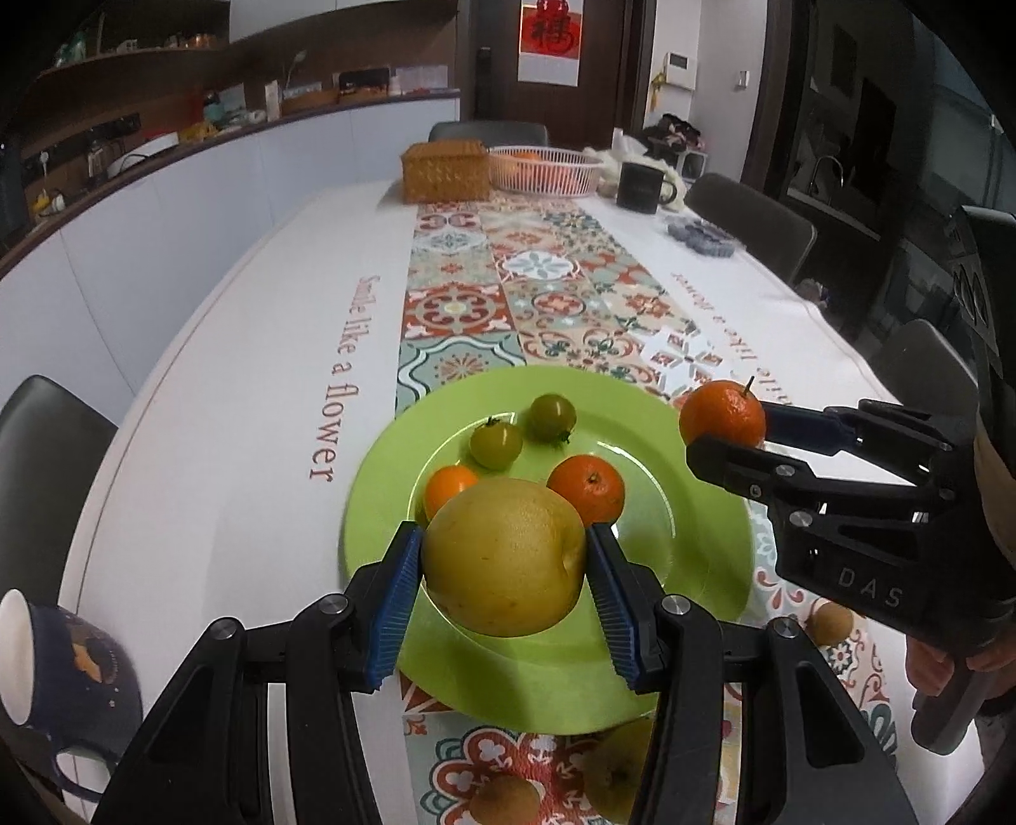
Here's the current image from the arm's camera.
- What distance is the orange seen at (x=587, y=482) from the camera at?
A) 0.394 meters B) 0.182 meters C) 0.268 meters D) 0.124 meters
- B)
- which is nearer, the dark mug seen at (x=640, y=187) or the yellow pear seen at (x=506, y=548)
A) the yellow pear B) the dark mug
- A)
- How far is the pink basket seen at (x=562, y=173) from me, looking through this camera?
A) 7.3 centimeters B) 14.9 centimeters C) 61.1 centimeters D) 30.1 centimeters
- C)
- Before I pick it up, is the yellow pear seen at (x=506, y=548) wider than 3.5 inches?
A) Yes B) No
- B)
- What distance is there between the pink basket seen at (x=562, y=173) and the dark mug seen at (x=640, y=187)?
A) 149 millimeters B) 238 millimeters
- A)
